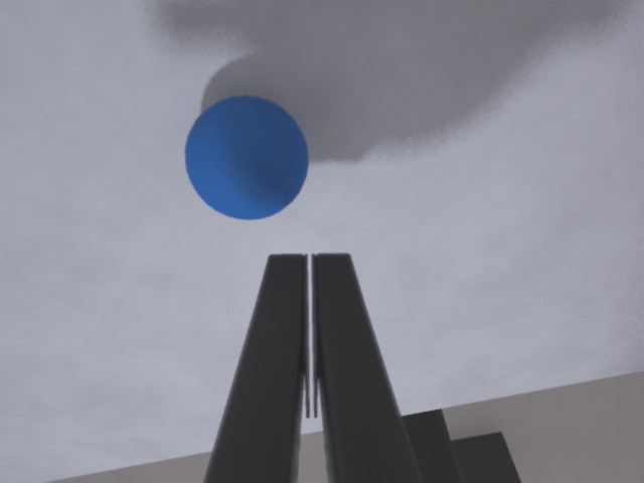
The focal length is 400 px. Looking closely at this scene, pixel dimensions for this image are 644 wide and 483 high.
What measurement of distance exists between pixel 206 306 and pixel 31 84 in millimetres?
121

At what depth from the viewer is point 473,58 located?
0.136 metres

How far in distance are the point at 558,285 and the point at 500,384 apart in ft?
0.339

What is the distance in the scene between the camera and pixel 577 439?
2264 millimetres

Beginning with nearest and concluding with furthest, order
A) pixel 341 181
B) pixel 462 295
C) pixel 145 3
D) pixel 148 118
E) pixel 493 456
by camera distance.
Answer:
pixel 145 3 < pixel 148 118 < pixel 341 181 < pixel 462 295 < pixel 493 456

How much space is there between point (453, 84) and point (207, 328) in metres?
0.170

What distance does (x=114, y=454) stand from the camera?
12.62 inches

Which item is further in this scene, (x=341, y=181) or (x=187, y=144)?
(x=341, y=181)

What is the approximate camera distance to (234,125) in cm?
11.4

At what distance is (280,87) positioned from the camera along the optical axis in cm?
13.8

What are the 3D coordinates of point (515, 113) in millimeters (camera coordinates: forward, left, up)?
(150, -72, 47)

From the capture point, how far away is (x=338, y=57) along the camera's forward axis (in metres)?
0.133

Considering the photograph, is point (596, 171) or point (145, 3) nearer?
point (145, 3)

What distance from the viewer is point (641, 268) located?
0.212m

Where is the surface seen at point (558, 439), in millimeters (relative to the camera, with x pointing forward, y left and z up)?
(2248, -1319, -1100)

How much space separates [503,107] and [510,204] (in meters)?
0.048

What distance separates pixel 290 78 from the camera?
136mm

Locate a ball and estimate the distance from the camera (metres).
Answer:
[247,157], 0.114 metres
